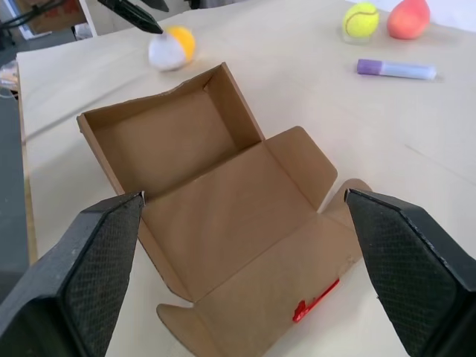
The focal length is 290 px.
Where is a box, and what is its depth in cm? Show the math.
Position in the image: (233, 236)
Edges: (143, 246), (333, 166)
Size in pixels = sqrt((333 - 143)^2 + (246 - 166)^2) = 206 px
True size ≈ 17.7 cm
Depth = focal length * true size / size in pixels = 290 * 17.7 / 206 = 24.9 cm
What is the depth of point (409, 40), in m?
0.56
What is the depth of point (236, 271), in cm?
23.7
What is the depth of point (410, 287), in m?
0.07
